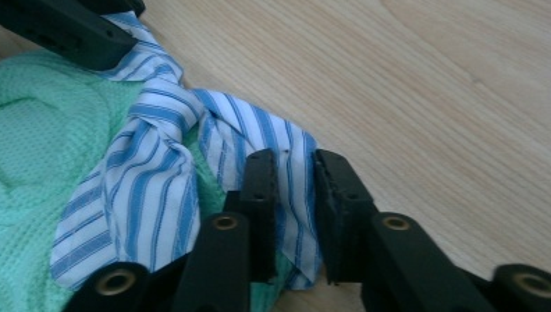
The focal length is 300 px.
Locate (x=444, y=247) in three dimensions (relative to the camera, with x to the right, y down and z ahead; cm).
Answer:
(5.8, 3.1, 10.5)

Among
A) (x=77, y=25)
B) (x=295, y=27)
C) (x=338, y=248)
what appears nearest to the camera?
(x=338, y=248)

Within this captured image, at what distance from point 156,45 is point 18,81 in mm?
54

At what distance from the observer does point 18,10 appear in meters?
0.11

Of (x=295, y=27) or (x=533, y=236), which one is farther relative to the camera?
(x=295, y=27)

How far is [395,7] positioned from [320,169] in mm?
101

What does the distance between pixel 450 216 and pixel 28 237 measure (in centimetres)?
13.6

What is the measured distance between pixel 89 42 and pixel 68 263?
0.08 meters

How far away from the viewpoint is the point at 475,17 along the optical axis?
0.14 metres

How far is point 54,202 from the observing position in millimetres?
90

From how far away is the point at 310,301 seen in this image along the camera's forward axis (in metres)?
0.10

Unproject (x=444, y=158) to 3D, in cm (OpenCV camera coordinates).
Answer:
(6.4, 0.1, 11.6)

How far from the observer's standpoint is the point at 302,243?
0.09 metres

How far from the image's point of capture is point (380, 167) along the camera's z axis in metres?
0.12

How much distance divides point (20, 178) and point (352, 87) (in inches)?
4.88

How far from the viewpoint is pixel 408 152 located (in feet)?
0.38

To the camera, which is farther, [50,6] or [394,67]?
[394,67]

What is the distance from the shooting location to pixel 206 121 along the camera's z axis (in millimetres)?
97

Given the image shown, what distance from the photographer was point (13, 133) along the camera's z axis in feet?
0.33

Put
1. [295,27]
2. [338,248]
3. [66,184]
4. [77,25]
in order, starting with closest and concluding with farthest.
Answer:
[338,248] → [66,184] → [77,25] → [295,27]

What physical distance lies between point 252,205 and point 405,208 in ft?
0.22

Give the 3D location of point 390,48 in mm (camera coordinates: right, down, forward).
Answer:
(50, -47, 133)
